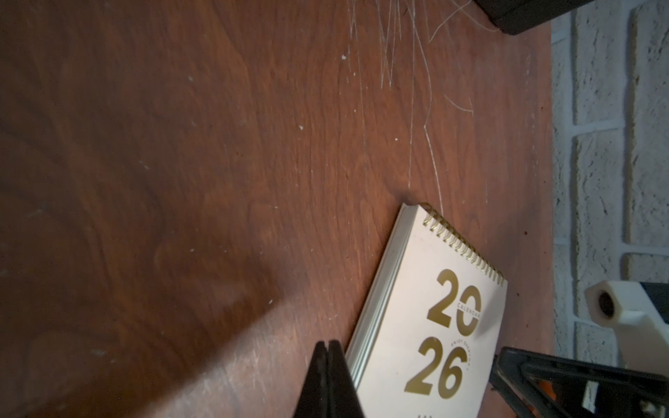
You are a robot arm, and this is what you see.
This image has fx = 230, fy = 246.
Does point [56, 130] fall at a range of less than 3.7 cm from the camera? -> No
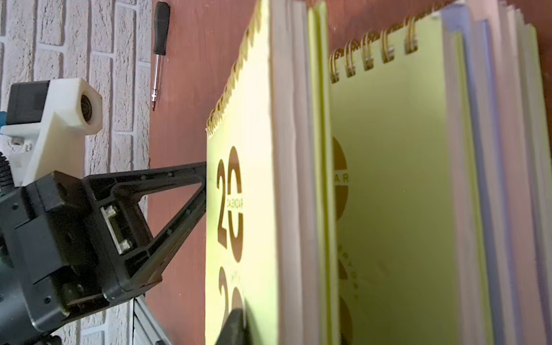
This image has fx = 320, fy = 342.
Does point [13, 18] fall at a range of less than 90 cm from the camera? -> Yes
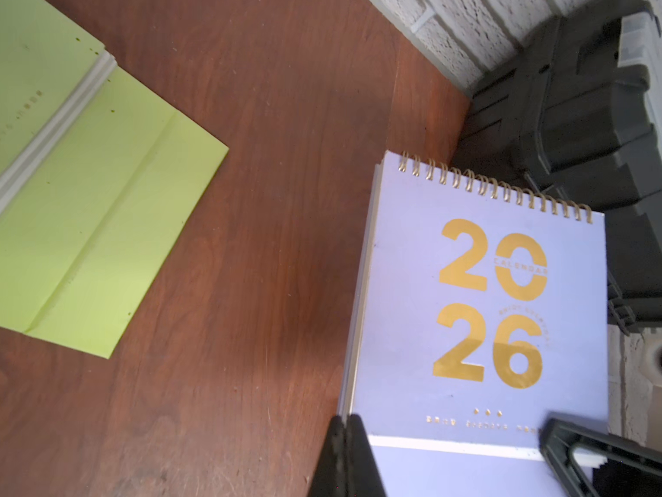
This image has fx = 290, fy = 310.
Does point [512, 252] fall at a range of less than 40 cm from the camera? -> Yes
